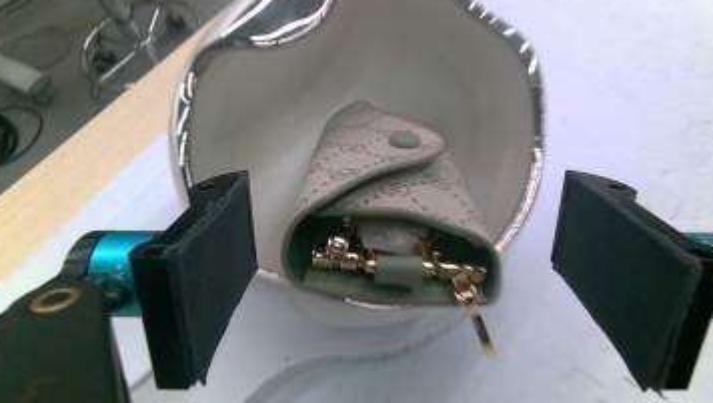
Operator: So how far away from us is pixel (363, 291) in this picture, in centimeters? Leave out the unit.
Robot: 12.9
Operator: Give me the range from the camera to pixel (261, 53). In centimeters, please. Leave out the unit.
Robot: 14.5
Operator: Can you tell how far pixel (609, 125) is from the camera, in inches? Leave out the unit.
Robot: 9.4
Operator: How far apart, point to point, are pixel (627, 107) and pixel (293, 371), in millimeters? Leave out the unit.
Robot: 230
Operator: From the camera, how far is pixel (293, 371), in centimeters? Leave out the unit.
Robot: 19.4
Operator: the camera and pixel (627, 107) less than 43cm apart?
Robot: yes
